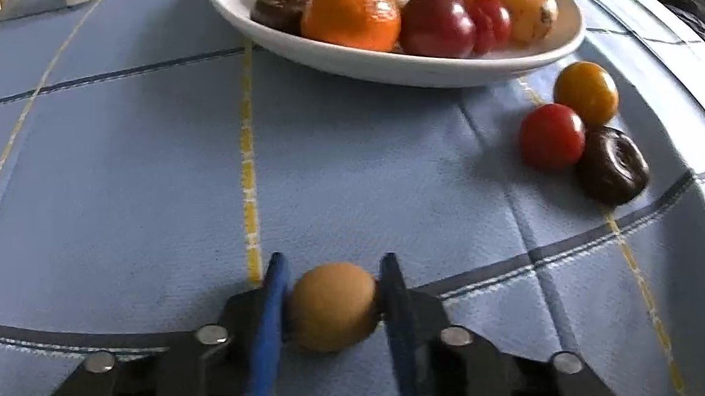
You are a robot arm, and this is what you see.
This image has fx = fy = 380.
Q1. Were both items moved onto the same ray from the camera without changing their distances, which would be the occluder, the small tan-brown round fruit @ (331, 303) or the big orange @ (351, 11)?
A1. the small tan-brown round fruit

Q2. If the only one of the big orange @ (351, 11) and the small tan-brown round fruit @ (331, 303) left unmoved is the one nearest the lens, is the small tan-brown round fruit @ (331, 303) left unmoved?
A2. yes

